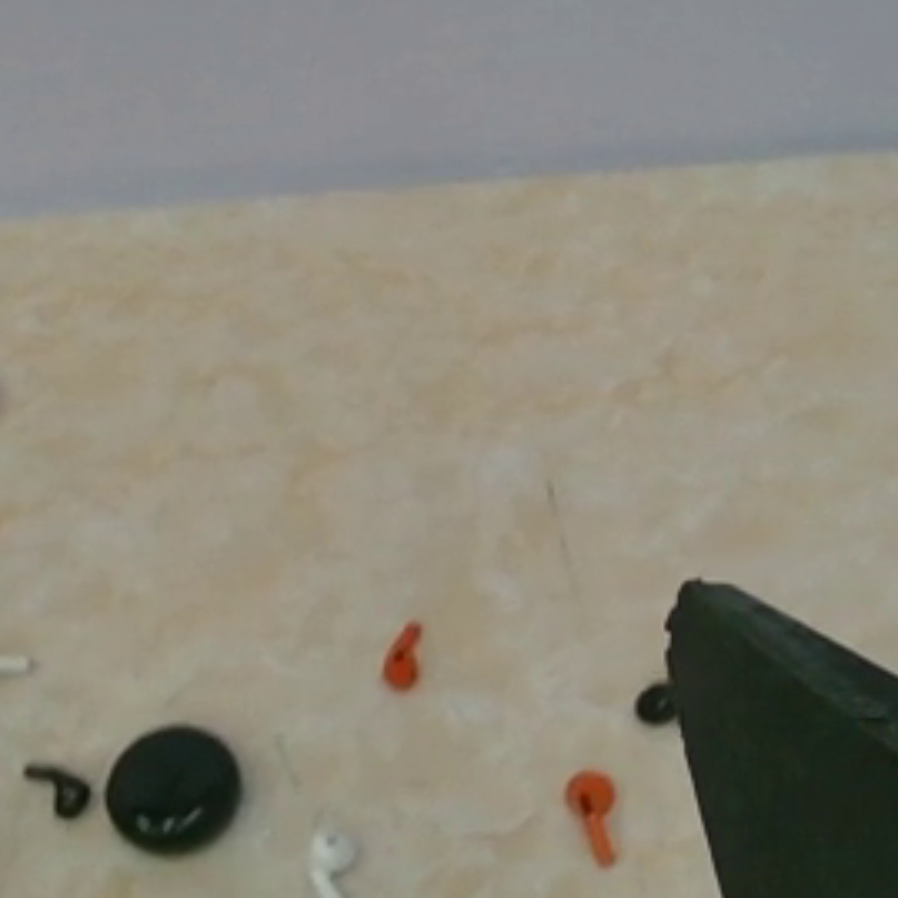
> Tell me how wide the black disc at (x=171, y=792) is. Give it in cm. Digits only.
4.8
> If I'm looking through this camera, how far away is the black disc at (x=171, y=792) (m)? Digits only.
0.457
